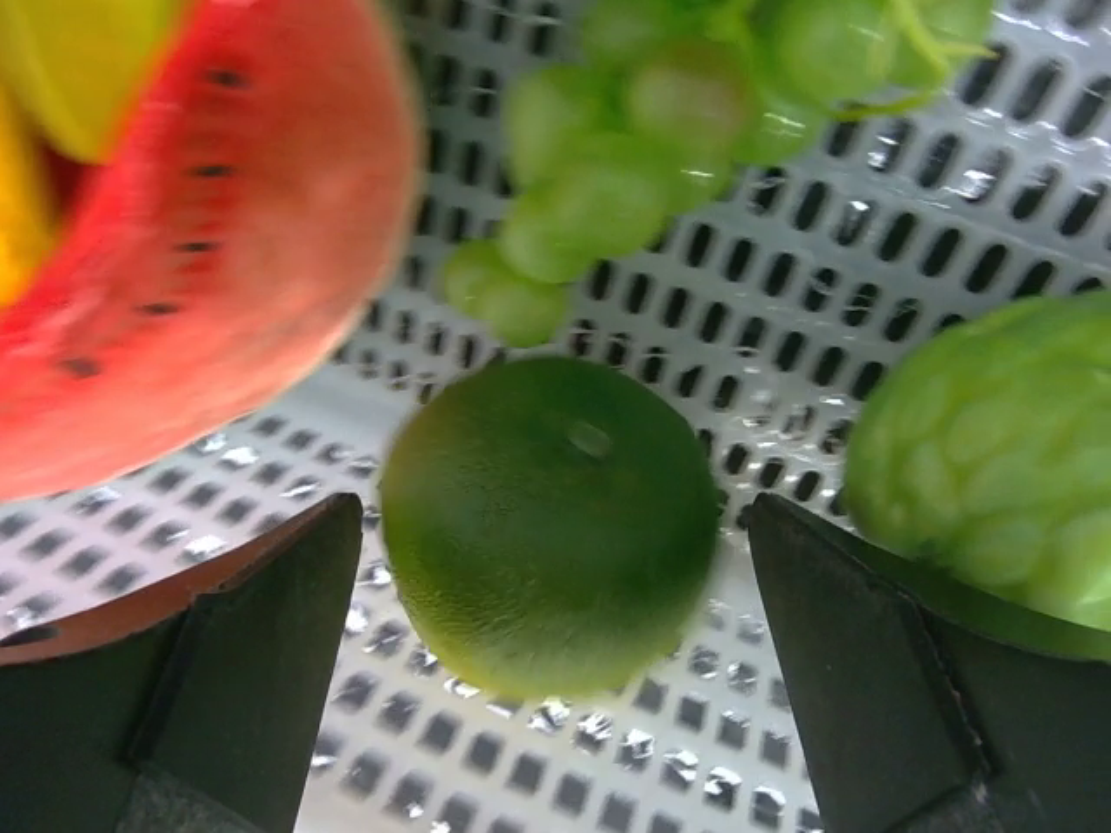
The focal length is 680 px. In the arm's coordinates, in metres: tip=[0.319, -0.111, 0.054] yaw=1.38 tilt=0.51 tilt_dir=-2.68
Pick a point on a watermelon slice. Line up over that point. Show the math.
Watermelon slice: pixel (190, 226)
Going straight down, the gripper lands at: (554, 512)
Gap right in the picture ~ -0.065 m
Gap up in the picture ~ 0.061 m
Picture right, in the arm's axes = (cos(yaw), sin(yaw)) = (cos(1.38), sin(1.38)) = (0.190, 0.982)
Picture up, in the arm's axes = (-sin(yaw), cos(yaw)) = (-0.982, 0.190)
Move = gap right * picture right + gap up * picture up = -0.065 * (0.190, 0.982) + 0.061 * (-0.982, 0.190) = (-0.072, -0.052) m
New position = tip + move = (0.319, -0.111) + (-0.072, -0.052) = (0.247, -0.163) m
Length of the move = sqrt((-0.072)**2 + (-0.052)**2) = 0.089 m
Lined up to begin with (within 0.02 m)? 0.089 >= 0.02, so no
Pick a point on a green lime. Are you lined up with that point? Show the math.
Green lime: pixel (556, 538)
Going straight down, the gripper lands at: (554, 512)
Gap right in the picture ~ 0.008 m
Gap up in the picture ~ 0.011 m (as if seen from straight overhead; perspective puts the point's pixel below the landing spot)
Picture right, in the arm's axes = (cos(yaw), sin(yaw)) = (cos(1.38), sin(1.38)) = (0.190, 0.982)
Picture up, in the arm's axes = (-sin(yaw), cos(yaw)) = (-0.982, 0.190)
Move = gap right * picture right + gap up * picture up = 0.008 * (0.190, 0.982) + 0.011 * (-0.982, 0.190) = (-0.009, 0.010) m
New position = tip + move = (0.319, -0.111) + (-0.009, 0.010) = (0.310, -0.101) m
Length of the move = sqrt((-0.009)**2 + 0.010**2) = 0.013 m
Lined up (within 0.02 m)? 0.013 < 0.02, so yes
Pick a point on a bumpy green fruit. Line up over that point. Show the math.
Bumpy green fruit: pixel (981, 452)
Going straight down, the gripper lands at: (554, 512)
Gap right in the picture ~ 0.070 m
Gap up in the picture ~ 0.039 m
Picture right, in the arm's axes = (cos(yaw), sin(yaw)) = (cos(1.38), sin(1.38)) = (0.190, 0.982)
Picture up, in the arm's axes = (-sin(yaw), cos(yaw)) = (-0.982, 0.190)
Move = gap right * picture right + gap up * picture up = 0.070 * (0.190, 0.982) + 0.039 * (-0.982, 0.190) = (-0.025, 0.076) m
New position = tip + move = (0.319, -0.111) + (-0.025, 0.076) = (0.294, -0.035) m
Length of the move = sqrt((-0.025)**2 + 0.076**2) = 0.080 m
Lined up to begin with (within 0.02 m)? 0.080 >= 0.02, so no
